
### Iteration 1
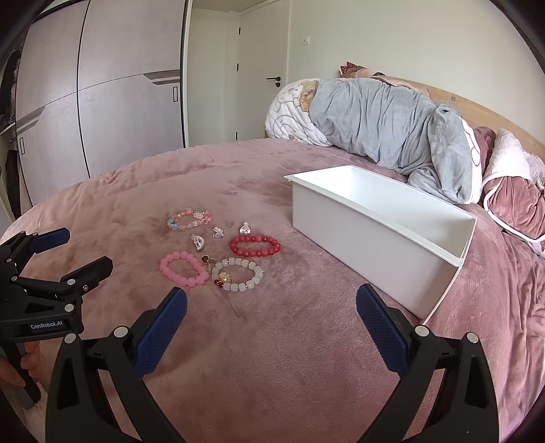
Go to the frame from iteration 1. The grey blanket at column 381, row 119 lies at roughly 0.73 m from the camera.

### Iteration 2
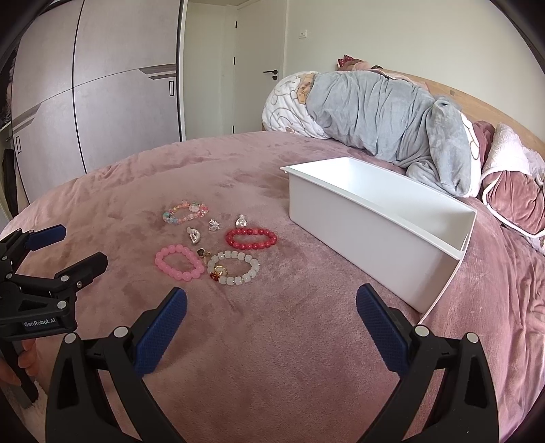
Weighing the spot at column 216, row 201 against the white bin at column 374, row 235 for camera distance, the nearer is the white bin at column 374, row 235.
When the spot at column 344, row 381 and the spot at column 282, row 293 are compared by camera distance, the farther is the spot at column 282, row 293.

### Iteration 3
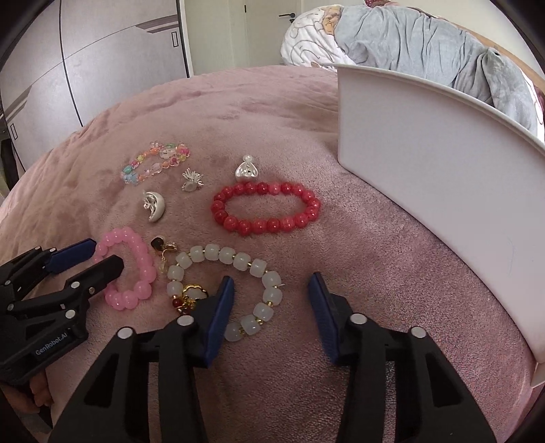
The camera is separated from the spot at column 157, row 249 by 0.12 m.
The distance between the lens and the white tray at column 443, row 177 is 0.09 m.

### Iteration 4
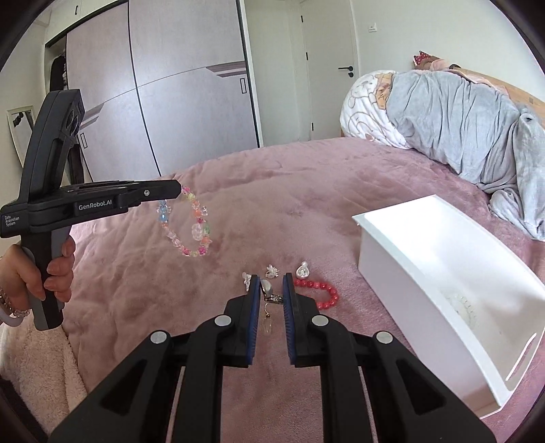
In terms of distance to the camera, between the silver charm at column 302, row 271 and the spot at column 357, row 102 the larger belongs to the spot at column 357, row 102.
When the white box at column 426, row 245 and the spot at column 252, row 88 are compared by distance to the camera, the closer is the white box at column 426, row 245.
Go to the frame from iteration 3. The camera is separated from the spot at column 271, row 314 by 0.09 m.

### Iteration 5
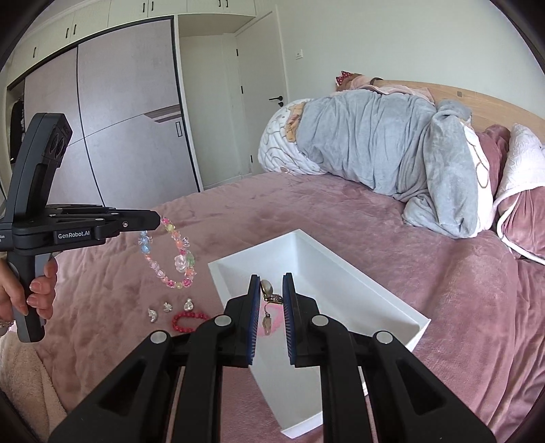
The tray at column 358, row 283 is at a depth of 0.26 m.
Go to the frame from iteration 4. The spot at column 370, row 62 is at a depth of 1.20 m.
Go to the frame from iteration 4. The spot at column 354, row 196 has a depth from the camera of 0.48 m.
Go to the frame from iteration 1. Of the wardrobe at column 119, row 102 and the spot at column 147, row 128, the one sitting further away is the spot at column 147, row 128.
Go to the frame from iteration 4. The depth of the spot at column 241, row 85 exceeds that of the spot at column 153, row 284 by 1.14 m.
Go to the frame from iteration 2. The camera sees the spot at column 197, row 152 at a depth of 0.61 m.
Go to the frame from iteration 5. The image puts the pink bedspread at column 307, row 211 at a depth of 0.67 m.
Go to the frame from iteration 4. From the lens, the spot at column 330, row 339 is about 0.07 m away.
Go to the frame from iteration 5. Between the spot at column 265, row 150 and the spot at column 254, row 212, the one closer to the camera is the spot at column 254, row 212.
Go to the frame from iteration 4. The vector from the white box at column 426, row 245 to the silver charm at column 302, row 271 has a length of 0.24 m.
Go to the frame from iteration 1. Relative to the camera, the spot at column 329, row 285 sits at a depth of 0.26 m.
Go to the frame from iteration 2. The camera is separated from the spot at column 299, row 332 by 0.19 m.
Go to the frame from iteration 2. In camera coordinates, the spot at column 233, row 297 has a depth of 0.23 m.
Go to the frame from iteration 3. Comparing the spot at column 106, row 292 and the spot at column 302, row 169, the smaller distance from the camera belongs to the spot at column 106, row 292.
